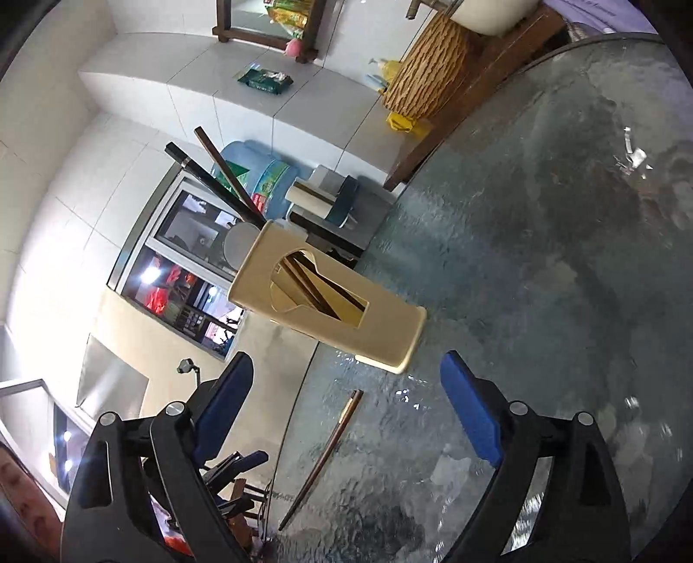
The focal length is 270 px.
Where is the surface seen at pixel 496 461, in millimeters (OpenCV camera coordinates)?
(42, 51, 53)

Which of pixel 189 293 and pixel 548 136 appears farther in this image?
pixel 189 293

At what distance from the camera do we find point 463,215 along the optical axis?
0.733 ft

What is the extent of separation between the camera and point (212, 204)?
126.2 centimetres

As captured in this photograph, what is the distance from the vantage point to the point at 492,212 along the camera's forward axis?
17.7 centimetres

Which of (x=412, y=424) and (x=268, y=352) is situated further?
(x=268, y=352)

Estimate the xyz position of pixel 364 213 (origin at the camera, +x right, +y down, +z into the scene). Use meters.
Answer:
(0.073, -0.261, 1.037)

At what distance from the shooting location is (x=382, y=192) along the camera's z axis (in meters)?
1.032

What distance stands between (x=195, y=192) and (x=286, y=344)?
3.093 feet

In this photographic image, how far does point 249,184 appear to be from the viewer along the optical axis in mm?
981

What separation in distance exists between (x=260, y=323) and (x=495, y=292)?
118.5 centimetres

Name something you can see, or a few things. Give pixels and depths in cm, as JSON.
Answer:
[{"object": "chopsticks", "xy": [325, 454], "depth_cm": 23.9}]

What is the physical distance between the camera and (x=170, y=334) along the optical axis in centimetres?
108.3

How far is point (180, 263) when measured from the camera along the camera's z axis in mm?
1156

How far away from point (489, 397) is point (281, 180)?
1.079m

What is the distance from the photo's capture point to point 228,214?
128.6 centimetres

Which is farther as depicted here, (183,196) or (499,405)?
(183,196)

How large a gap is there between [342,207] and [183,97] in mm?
921
